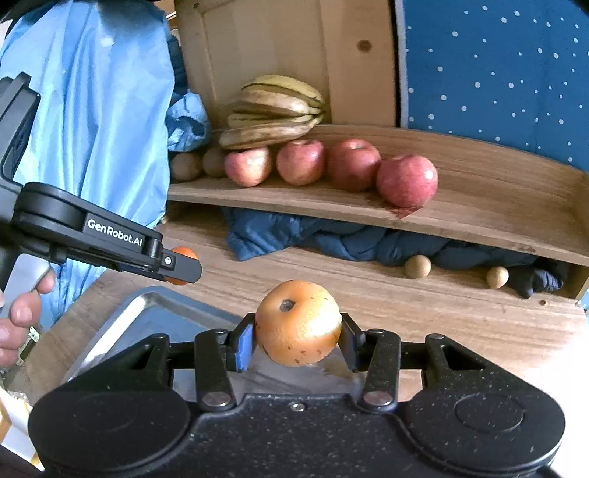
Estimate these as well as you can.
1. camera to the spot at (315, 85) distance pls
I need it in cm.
33.1 centimeters
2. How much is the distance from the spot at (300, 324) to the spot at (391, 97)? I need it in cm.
32.0 centimeters
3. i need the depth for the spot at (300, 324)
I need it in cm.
11.7 centimeters
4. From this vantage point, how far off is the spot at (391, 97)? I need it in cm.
30.0 centimeters
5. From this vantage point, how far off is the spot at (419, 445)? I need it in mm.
40 millimeters
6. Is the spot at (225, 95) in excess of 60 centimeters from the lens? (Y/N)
N
